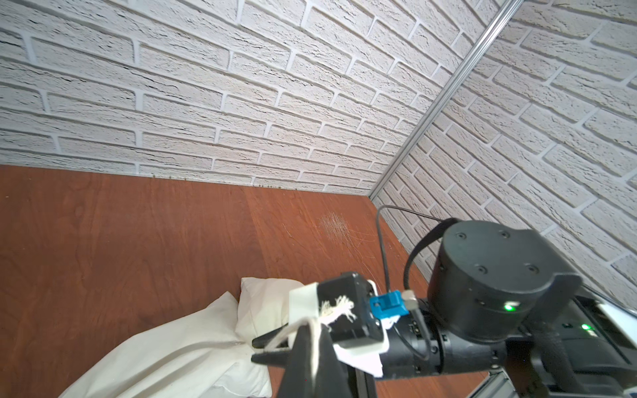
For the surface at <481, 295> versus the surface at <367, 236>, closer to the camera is the surface at <481, 295>.
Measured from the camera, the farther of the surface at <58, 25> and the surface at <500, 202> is the surface at <500, 202>.
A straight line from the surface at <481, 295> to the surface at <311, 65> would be 60cm long.
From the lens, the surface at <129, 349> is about 29cm away.
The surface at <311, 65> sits 58cm from the camera.
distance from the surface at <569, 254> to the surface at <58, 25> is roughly 117cm
